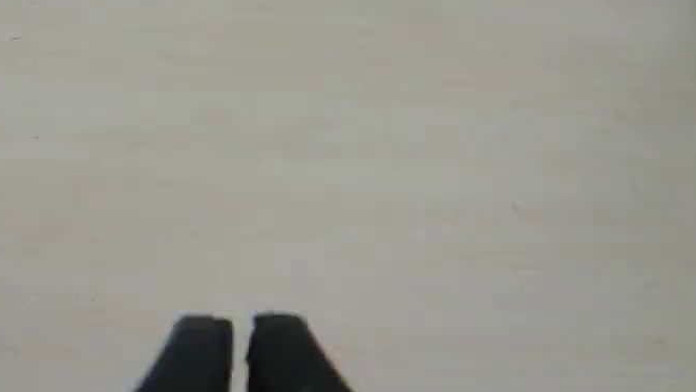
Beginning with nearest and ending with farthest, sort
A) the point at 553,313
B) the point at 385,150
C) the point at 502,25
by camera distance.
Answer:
1. the point at 553,313
2. the point at 385,150
3. the point at 502,25

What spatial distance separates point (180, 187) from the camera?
0.428 metres

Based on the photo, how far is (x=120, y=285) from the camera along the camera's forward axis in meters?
0.367

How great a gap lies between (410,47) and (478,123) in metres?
0.089

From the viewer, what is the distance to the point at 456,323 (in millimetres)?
395

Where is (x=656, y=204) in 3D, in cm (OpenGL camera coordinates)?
(15.5, -0.4, -50.6)

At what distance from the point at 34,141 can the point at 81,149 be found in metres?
0.023

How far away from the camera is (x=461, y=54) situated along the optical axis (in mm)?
605

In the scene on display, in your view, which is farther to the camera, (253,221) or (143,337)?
(253,221)

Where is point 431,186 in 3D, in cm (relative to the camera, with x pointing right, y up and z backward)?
(4.1, 0.5, -47.4)

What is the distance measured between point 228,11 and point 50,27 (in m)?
0.117

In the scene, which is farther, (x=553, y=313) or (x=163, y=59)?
(x=163, y=59)

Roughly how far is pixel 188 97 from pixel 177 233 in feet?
0.382

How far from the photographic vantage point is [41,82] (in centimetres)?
47.4

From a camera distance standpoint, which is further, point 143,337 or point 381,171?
point 381,171

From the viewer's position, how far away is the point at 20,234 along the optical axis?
0.377 m

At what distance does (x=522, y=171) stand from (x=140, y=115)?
200 mm

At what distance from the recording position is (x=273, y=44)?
0.563 metres

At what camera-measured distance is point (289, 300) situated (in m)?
0.383

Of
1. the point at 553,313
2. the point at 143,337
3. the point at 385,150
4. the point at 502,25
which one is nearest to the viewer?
the point at 143,337

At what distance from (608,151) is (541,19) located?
172 millimetres

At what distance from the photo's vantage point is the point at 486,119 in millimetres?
542

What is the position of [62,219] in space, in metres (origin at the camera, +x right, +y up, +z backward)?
(-0.122, -0.010, -0.390)
